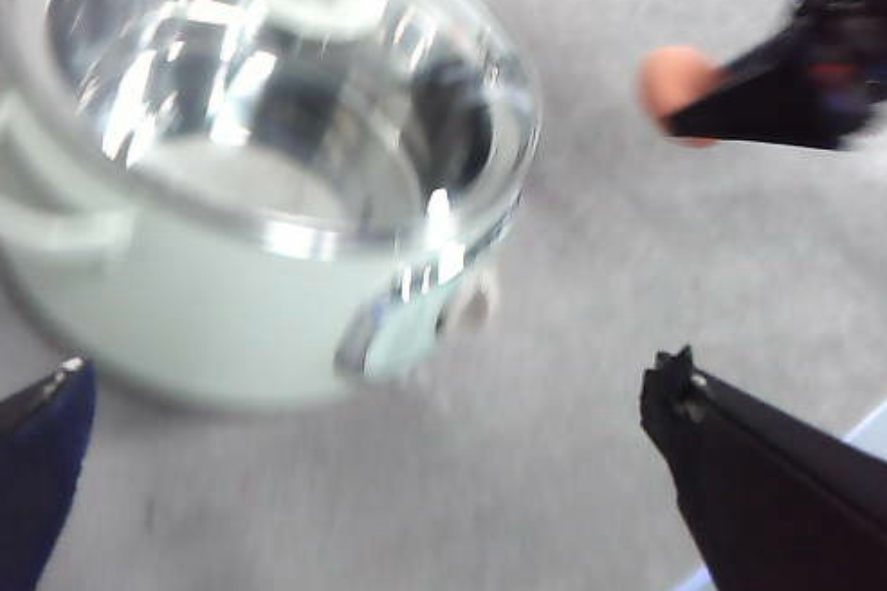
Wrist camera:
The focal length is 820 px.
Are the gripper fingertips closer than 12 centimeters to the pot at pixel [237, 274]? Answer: No
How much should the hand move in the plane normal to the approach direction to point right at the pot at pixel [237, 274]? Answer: 5.0 centimeters left, 5.1 centimeters down
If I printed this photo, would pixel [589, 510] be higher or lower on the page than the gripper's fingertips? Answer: Lower
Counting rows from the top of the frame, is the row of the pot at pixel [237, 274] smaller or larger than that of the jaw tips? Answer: Smaller
